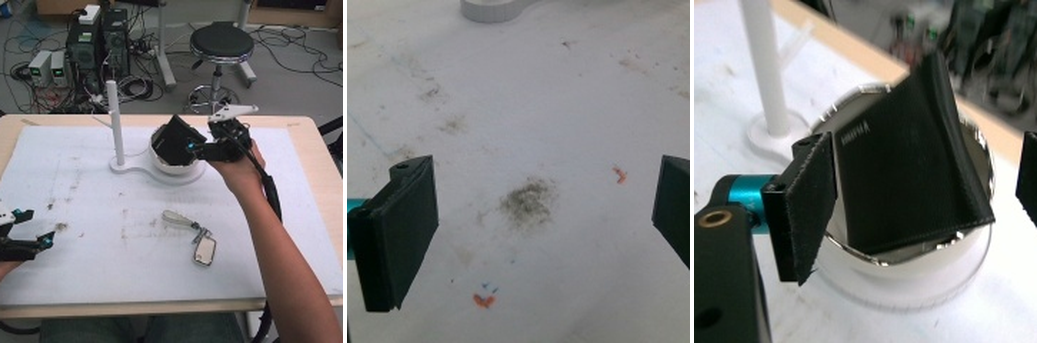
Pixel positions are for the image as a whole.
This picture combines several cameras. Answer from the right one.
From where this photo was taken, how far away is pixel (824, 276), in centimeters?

The depth is 23.9 cm.

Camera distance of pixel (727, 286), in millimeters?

Pixel (727, 286) sits about 55 mm away.

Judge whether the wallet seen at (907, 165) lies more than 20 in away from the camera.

No

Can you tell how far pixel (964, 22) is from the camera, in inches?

54.2 in.

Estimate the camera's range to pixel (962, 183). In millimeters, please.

Pixel (962, 183) sits about 151 mm away.

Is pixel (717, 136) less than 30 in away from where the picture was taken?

Yes

